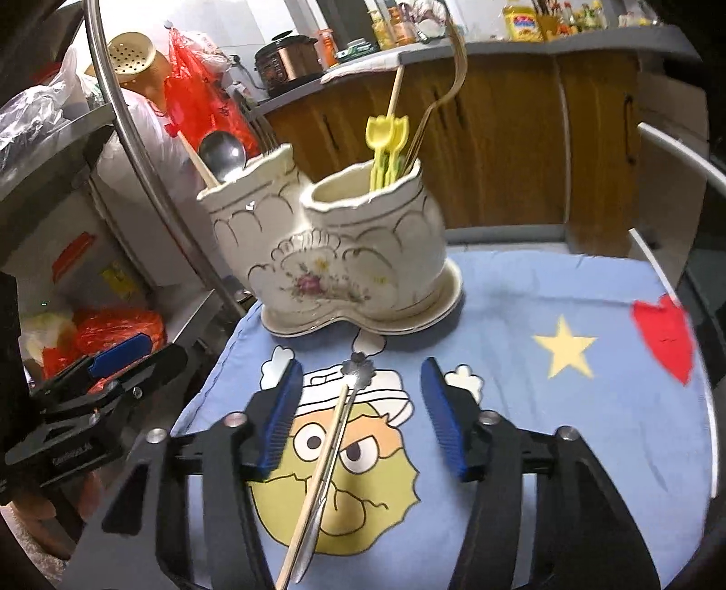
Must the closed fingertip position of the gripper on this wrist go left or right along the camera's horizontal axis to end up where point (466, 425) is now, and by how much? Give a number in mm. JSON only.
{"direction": "right", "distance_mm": 31}

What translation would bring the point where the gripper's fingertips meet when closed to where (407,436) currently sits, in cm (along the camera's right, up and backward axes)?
(2.9, -5.0, -2.9)

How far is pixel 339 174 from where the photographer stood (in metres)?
0.197

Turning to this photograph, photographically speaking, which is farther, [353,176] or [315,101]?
[315,101]

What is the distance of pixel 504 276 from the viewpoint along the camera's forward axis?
21.8cm

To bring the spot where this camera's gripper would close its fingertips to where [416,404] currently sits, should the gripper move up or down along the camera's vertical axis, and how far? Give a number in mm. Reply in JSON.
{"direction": "down", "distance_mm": 34}

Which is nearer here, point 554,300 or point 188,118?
point 554,300

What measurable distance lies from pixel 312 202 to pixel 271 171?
1.44 inches

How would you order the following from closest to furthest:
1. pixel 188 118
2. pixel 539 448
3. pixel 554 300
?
pixel 539 448 → pixel 554 300 → pixel 188 118

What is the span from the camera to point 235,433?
6.9cm

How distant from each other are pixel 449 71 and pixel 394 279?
872mm

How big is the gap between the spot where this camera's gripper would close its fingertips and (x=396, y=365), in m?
0.077

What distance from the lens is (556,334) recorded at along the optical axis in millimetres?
166

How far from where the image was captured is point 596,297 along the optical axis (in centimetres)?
16.8

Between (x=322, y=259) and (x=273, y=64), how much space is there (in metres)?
1.127

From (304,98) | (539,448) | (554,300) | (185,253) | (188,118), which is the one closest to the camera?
(539,448)

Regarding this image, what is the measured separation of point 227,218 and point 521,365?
8.77 inches

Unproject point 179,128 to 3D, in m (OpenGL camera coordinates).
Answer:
(-0.515, 0.487, -0.565)

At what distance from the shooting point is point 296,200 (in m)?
0.177

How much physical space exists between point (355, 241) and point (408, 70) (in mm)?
870

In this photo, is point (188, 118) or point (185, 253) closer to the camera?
point (185, 253)

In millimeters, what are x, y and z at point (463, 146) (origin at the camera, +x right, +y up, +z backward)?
(353, 515, -802)

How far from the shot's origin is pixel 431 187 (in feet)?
3.138

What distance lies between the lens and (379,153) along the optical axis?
177 mm

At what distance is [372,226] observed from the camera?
0.152m

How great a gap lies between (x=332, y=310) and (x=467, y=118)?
859mm

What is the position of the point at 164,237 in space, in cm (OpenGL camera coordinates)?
(-56.8, 17.6, -65.7)
